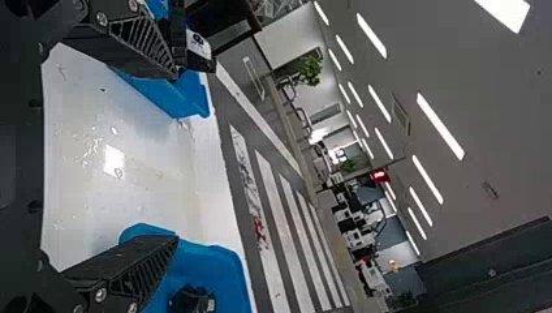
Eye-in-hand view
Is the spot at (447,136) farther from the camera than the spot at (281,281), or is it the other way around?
spot at (447,136)

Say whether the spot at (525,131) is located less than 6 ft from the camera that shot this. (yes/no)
No

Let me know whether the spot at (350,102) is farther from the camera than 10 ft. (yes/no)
Yes

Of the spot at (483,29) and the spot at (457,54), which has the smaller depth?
spot at (483,29)

